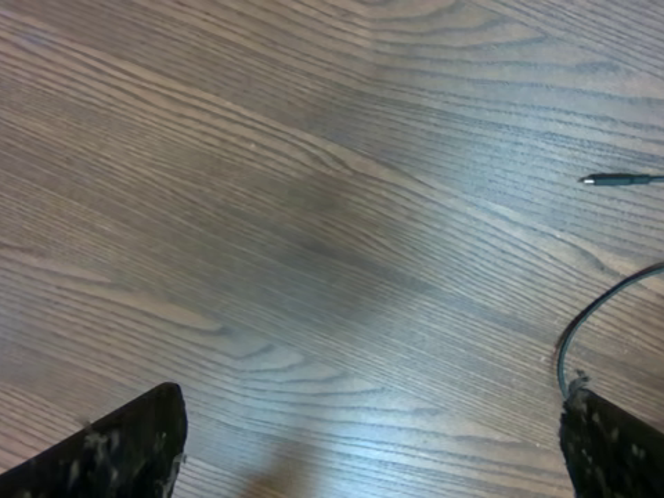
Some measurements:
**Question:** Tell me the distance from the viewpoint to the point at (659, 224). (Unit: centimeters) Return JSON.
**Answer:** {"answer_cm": 30.1}

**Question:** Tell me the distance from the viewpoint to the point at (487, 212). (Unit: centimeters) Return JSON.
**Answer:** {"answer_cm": 31.8}

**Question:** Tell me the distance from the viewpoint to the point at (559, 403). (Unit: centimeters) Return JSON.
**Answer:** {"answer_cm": 33.3}

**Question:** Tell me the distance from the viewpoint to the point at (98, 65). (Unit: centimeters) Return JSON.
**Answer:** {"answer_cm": 34.5}

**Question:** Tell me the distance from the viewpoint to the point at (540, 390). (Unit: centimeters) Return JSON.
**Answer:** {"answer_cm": 33.4}

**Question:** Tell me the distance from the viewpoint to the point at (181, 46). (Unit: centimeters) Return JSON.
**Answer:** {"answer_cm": 33.4}

